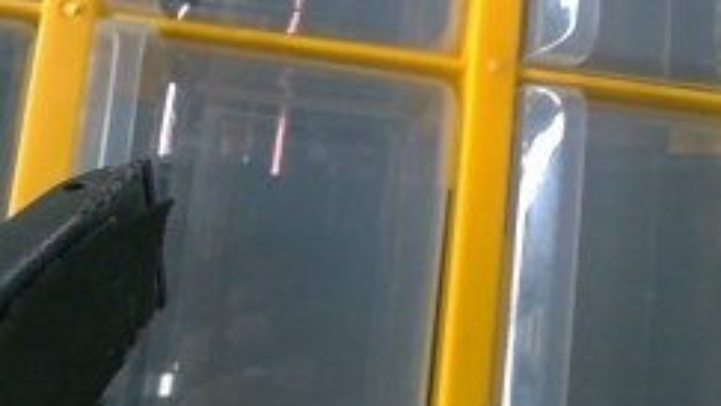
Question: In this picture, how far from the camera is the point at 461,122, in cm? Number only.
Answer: 15.2

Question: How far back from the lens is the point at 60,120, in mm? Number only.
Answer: 141

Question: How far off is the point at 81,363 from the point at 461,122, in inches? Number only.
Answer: 4.0

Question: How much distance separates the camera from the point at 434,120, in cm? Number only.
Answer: 15.3

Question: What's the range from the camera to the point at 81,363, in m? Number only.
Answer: 0.075

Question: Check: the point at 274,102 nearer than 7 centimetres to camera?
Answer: Nope.

